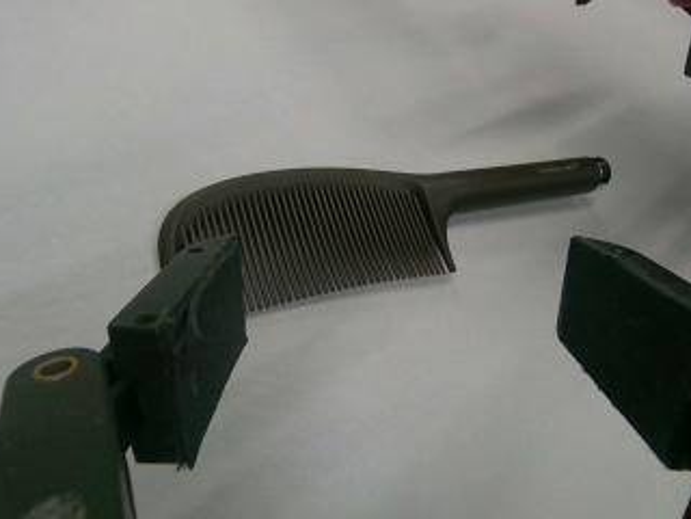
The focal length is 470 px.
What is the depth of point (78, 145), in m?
0.162
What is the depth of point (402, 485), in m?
0.145
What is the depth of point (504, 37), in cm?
31.1
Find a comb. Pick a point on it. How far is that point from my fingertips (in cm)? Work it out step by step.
Where the fingertips would meet: pixel (396, 286), depth ≈ 11.2 cm
Comb: pixel (329, 221), depth ≈ 17.6 cm
Forward = object depth − fingertip depth = 17.6 − 11.2 = 6.4 cm
Right of the fingertips ≈ -1.9 cm
Down from the fingertips ≈ -2.0 cm
Distance = √(forward² + right² + down²) = √(6.4² + (-1.9)² + (-2.0)²) = 7.0 cm
